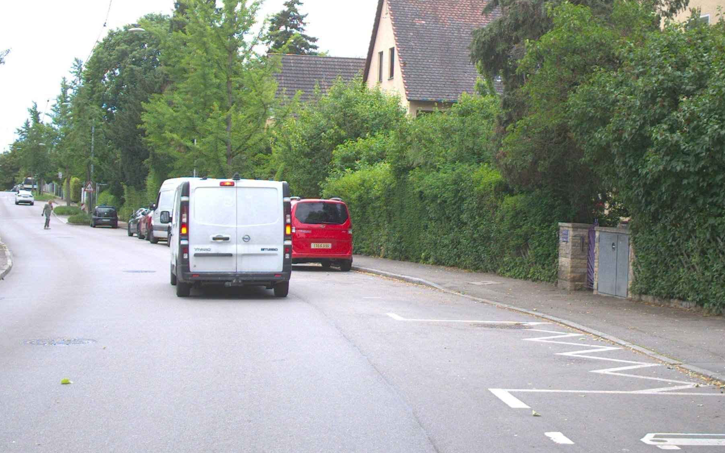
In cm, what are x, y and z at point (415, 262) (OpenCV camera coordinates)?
(136, 92, 3543)

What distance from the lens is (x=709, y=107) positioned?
19.2 metres

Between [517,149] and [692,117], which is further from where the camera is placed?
[517,149]

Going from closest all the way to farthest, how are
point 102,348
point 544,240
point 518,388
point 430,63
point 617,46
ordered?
1. point 518,388
2. point 102,348
3. point 617,46
4. point 544,240
5. point 430,63

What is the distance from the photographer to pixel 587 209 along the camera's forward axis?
25797 mm

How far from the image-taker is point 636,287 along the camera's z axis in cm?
2278

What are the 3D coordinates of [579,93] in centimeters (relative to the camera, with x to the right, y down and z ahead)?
(365, -223, 2329)

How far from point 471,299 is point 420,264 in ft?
33.9

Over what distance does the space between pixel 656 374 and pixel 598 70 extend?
10.3 metres

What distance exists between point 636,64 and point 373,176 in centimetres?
1721

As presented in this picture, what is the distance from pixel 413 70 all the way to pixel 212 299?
37957 millimetres

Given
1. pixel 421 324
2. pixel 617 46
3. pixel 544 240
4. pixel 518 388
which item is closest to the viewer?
pixel 518 388

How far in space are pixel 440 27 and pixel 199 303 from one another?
1526 inches

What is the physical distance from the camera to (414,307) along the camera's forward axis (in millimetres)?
21596

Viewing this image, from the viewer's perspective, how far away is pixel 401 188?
120 ft

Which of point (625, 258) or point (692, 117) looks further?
point (625, 258)

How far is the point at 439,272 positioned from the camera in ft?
99.2

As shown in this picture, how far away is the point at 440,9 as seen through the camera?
59907 mm

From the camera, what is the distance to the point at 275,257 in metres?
21.7

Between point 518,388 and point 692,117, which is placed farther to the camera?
point 692,117

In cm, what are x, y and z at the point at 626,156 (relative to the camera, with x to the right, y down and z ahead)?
(416, -109, 2180)

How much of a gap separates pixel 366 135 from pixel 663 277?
93.0 ft

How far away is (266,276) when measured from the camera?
21700 millimetres
